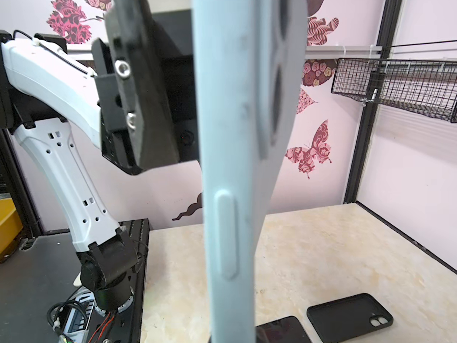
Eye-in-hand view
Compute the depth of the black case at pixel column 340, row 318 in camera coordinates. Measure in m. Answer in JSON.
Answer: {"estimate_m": 0.468}
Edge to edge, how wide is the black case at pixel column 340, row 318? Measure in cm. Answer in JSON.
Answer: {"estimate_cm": 7.1}
